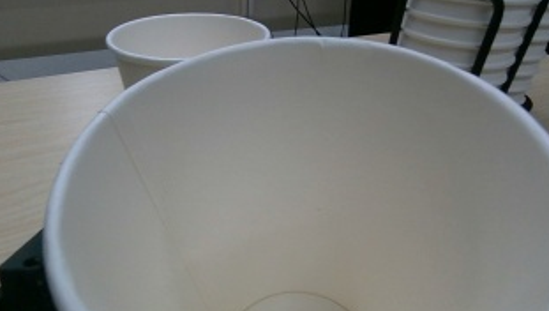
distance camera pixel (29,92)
39.5 centimetres

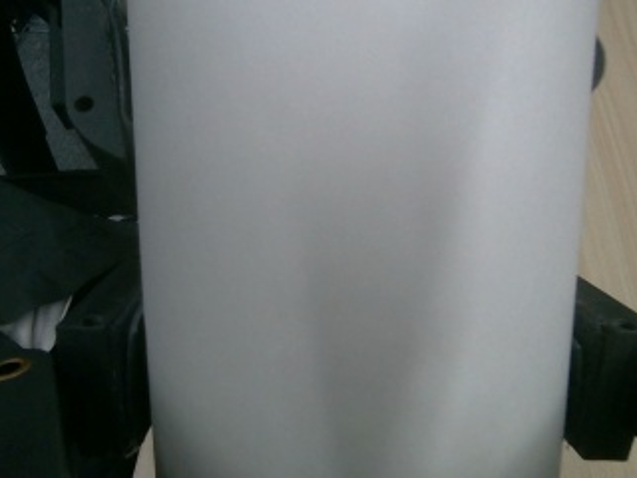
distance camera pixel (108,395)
6.6 centimetres

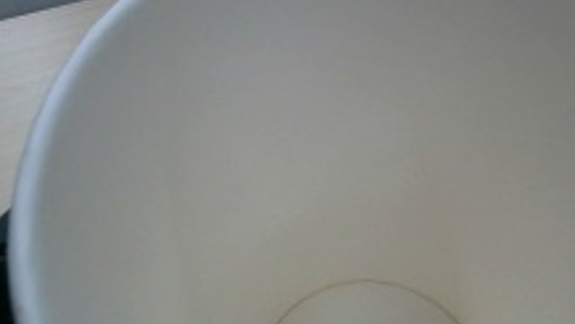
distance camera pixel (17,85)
35.0 centimetres

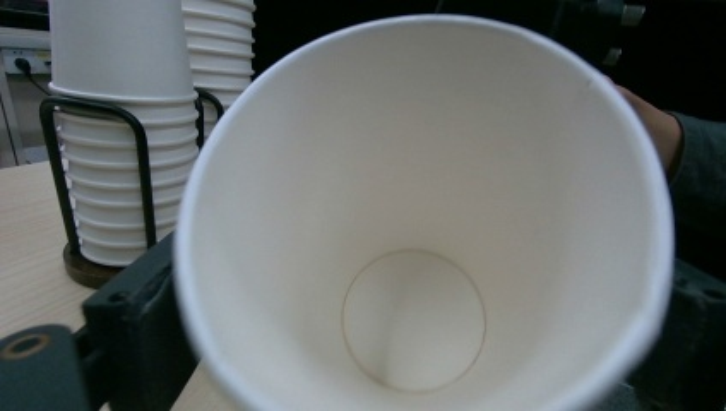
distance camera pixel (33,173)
43.2 centimetres

